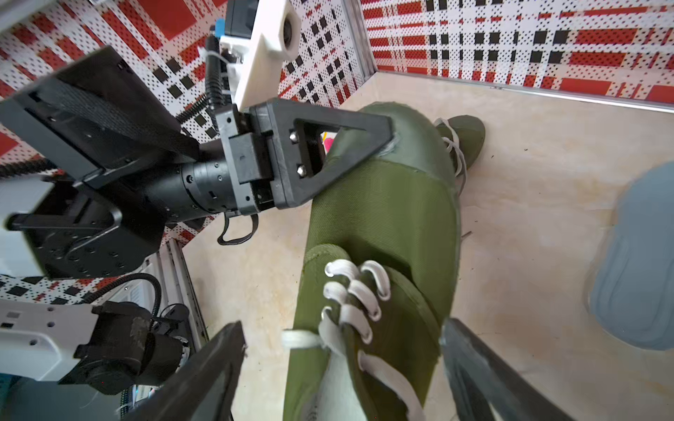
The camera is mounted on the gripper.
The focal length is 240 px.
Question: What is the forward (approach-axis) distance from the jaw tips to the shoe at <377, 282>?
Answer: The approach-axis offset between the TCP and the shoe at <377, 282> is 1.3 in.

